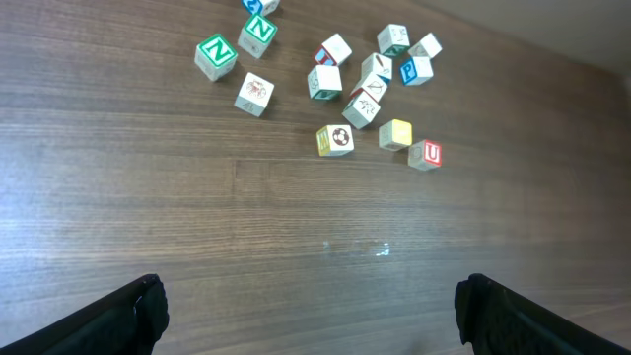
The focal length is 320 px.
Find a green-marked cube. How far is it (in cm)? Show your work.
Pixel: (325, 81)
Opposite edges: (324, 65), (324, 100)
Span in pixels = 100 − 65 = 35 px
True span ≈ 4.0 cm
Depth = focal length × true span ÷ span in pixels = 320 × 4.0 ÷ 35 = 36.6 cm
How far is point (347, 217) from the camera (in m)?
0.381
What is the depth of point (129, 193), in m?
0.290
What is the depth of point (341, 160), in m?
0.393
